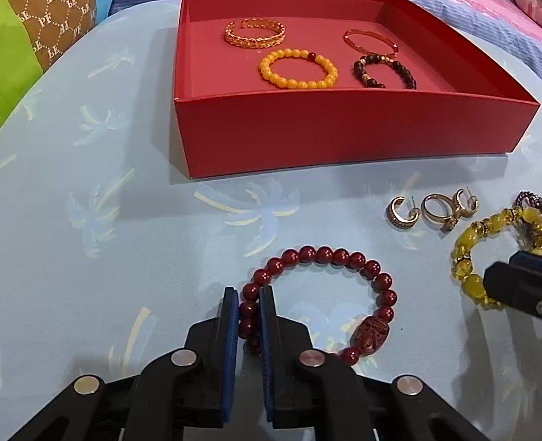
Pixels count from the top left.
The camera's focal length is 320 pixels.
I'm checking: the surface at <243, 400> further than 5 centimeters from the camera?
yes
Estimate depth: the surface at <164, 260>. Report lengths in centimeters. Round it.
It's roughly 14 centimeters from the lens.
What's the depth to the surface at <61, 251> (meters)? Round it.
It's about 0.13 meters away.
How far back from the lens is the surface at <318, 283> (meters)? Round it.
The camera is 0.13 meters from the surface at <318, 283>.
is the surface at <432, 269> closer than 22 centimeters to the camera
yes
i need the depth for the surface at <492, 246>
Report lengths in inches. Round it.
Somewhere near 6 inches.
